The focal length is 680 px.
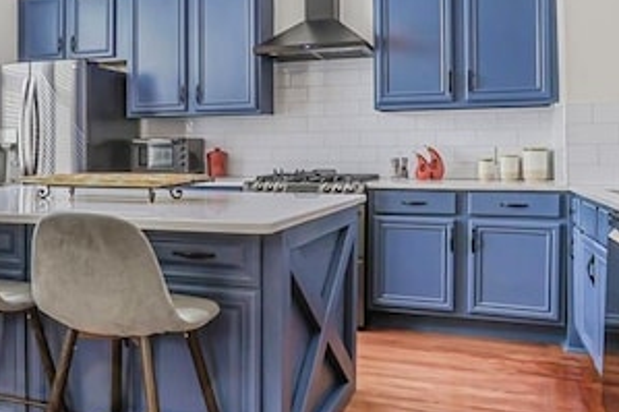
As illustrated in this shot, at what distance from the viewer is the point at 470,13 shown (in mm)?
4379

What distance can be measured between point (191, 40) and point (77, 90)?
92cm

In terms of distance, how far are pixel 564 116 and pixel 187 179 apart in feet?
8.25

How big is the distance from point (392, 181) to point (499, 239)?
747mm

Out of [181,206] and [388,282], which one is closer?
[181,206]

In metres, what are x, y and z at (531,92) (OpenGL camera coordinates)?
(1.32, 0.70, -4.34)

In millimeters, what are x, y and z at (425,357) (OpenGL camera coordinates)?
(608, -814, -3947)

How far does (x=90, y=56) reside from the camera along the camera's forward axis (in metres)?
5.18

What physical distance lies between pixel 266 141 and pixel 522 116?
178 centimetres

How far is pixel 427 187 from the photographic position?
4288mm

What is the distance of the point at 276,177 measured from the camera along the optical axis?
4.72 m

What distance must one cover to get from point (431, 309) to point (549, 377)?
852 millimetres

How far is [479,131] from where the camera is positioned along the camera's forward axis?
4.79m

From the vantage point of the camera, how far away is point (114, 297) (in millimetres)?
1759

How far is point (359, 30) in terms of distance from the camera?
496cm

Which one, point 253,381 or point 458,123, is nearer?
point 253,381

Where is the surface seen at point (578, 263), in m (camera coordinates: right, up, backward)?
(1.38, -0.29, -3.88)

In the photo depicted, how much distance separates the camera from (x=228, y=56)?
15.9 feet

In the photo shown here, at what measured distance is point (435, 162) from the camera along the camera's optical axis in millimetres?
4777

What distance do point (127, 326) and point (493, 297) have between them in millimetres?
2913

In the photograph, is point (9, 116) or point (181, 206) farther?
point (9, 116)
